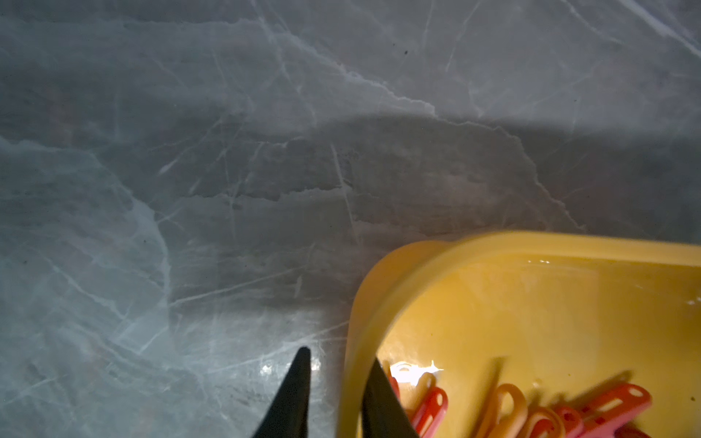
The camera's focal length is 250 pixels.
Measure how far pixel x=410, y=319 and pixel x=377, y=395 are from each other.
a: 6.9 centimetres
b: 2.0 centimetres
c: 3.7 centimetres
a

Quick one: pixel x=320, y=179 or pixel x=377, y=395, which is farther out from the camera?
a: pixel x=377, y=395
b: pixel x=320, y=179
b

Work out how far pixel x=410, y=319 is from the camera's viewpoint.
a: 27.6 centimetres
b: 12.9 centimetres
b

What's the z-distance of pixel x=332, y=222 from the camera?
a: 9.1 centimetres
b: 12.9 centimetres
b

If I'm looking through this camera, how far away is pixel x=161, y=161?
a: 19.1 centimetres
b: 29.9 centimetres
c: 7.8 centimetres
d: 12.2 centimetres
d

Camera distance of pixel x=481, y=394?
a: 46.2 centimetres
b: 13.5 centimetres
c: 85.5 centimetres
d: 25.0 centimetres
b

